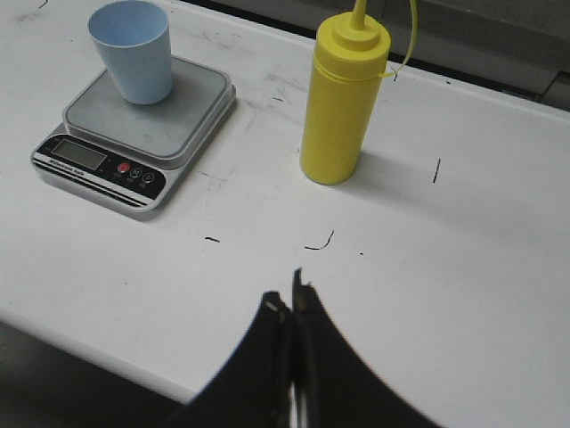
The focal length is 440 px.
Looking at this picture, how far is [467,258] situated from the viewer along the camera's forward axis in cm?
43.6

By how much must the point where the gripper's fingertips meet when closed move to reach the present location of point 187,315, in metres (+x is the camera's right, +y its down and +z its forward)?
(-0.087, 0.066, 0.271)

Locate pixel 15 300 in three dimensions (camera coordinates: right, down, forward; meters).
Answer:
(-0.233, 0.084, 0.386)

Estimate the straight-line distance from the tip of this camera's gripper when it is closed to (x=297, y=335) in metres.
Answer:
0.026

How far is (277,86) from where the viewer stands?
1.837ft

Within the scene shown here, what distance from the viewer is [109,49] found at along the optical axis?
15.76 inches

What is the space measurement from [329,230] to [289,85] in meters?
0.217

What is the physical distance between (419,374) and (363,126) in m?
0.225

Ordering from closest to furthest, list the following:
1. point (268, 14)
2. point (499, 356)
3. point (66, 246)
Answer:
point (499, 356) < point (66, 246) < point (268, 14)

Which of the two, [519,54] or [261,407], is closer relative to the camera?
[261,407]

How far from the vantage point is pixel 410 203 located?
470 mm

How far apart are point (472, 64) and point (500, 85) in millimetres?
49

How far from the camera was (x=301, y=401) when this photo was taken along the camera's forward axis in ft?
0.287

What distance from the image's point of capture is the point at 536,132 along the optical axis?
53.9cm

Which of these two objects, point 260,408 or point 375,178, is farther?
point 375,178

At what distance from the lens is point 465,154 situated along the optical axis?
513 millimetres

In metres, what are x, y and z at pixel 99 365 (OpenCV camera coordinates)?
(-0.152, 0.134, 0.368)

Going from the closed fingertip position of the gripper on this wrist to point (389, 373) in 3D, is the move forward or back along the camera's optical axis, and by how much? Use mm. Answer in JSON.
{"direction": "forward", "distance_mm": 253}

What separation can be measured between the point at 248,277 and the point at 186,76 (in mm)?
246

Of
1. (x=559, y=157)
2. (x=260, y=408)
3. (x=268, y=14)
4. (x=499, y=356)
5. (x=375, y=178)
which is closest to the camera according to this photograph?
(x=260, y=408)

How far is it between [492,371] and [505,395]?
2.0cm

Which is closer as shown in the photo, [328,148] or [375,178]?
[328,148]

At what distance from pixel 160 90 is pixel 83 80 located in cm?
14.6

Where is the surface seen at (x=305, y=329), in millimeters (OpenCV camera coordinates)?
(5, 26, 90)

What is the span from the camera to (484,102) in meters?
0.562

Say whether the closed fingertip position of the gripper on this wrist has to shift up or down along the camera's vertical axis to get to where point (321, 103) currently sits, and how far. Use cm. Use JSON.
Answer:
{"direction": "up", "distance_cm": 12.0}

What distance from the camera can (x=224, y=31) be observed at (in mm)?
614
